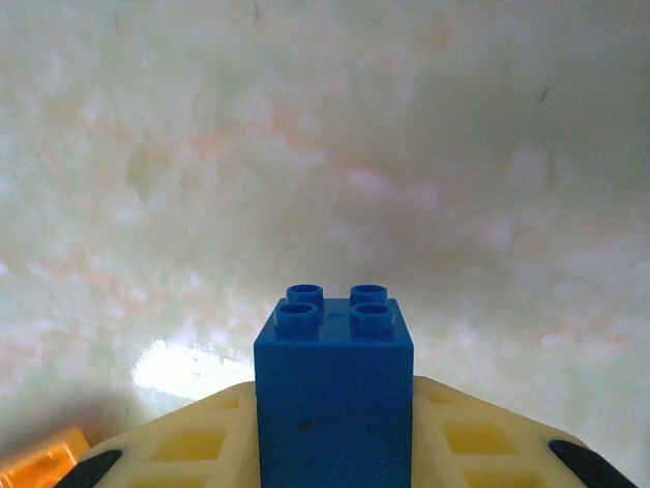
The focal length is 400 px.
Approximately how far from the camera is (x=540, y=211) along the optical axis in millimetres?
146

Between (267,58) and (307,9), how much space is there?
2.2cm

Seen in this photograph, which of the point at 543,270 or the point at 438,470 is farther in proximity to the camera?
the point at 543,270

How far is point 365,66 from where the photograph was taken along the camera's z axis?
0.475 feet

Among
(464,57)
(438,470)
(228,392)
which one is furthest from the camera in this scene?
(464,57)

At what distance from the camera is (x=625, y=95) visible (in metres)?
0.141

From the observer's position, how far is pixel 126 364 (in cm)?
15.9

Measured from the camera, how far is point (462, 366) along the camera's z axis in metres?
0.153

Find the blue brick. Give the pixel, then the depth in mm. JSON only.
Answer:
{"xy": [334, 407], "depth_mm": 80}

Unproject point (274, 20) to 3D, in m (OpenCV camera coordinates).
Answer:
(-0.018, -0.081, 0.145)

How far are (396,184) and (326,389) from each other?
89 millimetres

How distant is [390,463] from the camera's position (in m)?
0.082

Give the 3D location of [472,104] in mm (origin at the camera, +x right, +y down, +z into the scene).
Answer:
(53, -50, 144)

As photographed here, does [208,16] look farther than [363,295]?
Yes

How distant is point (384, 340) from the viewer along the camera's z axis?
0.264 feet

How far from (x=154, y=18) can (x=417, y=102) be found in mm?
101

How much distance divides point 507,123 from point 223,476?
0.460 ft

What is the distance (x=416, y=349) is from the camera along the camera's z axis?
15.3 cm
